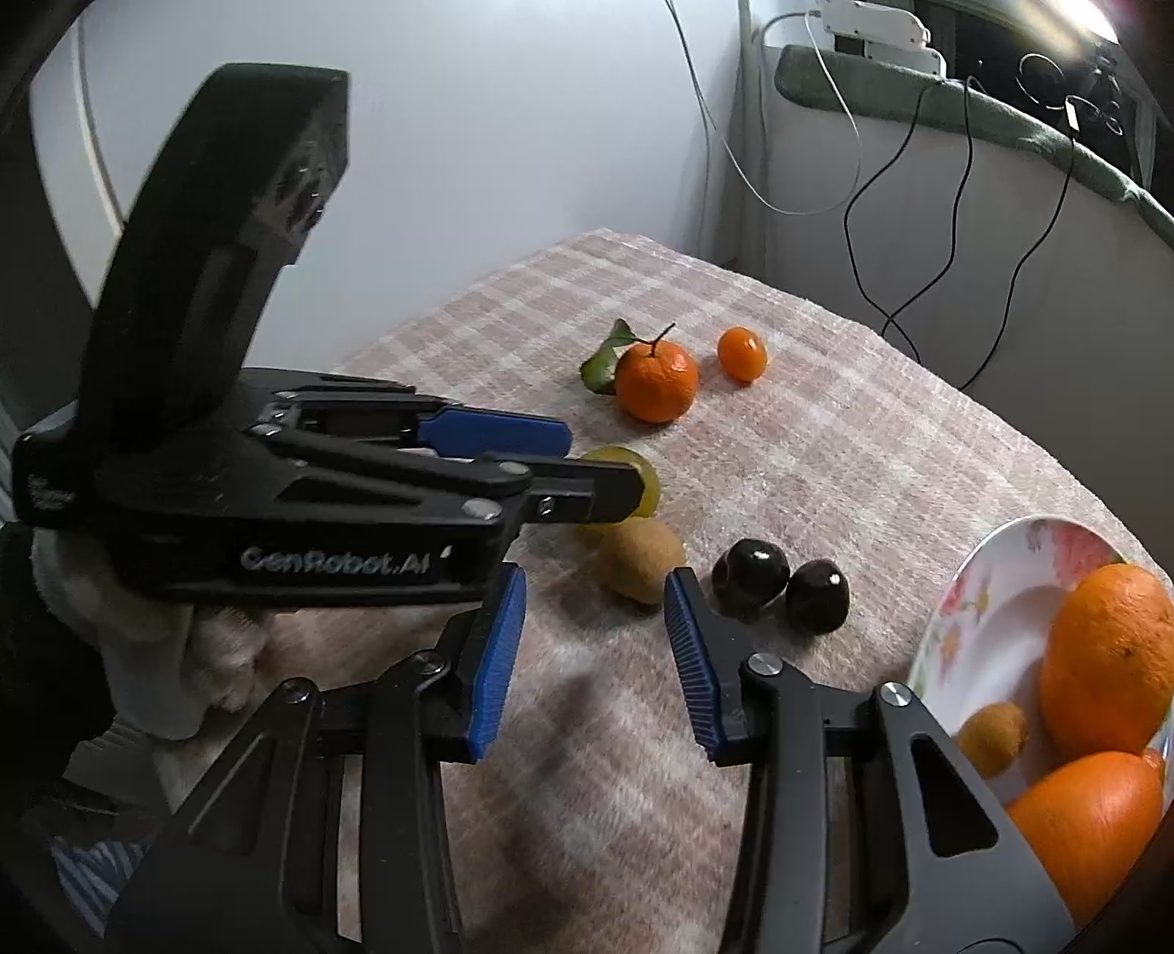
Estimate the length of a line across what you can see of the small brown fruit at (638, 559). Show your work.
Real size ≈ 2.7 cm
Endpoints: (621, 594), (657, 521)
Size in the image = √((657 − 621)² + (594 − 521)²) = 81 px
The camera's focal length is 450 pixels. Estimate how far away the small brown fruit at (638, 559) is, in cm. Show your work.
Depth = focal length × real size / size in the image = 450 × 2.7 / 81 = 15.0 cm
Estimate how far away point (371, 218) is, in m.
0.255
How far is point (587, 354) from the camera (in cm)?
24.1
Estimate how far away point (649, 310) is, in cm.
26.6
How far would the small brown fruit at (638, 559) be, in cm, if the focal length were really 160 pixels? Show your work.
Depth = focal length × real size / size in the image = 160 × 2.7 / 81 = 5.3 cm
